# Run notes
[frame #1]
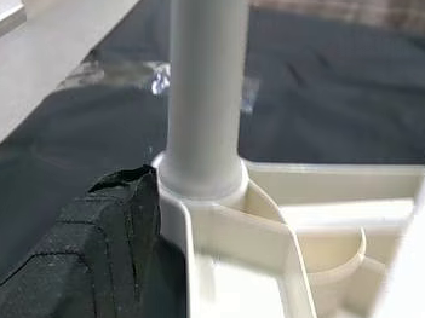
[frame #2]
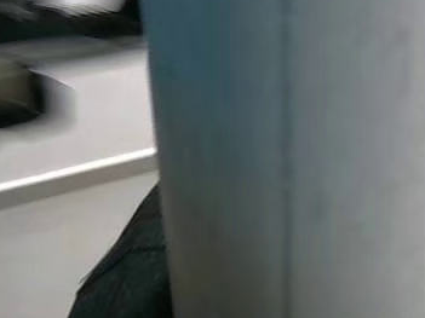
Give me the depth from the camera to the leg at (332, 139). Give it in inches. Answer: 2.1
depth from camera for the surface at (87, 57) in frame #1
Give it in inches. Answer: 18.2
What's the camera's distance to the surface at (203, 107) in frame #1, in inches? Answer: 9.0
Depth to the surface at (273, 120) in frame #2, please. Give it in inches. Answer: 2.1
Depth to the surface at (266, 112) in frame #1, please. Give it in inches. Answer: 15.5
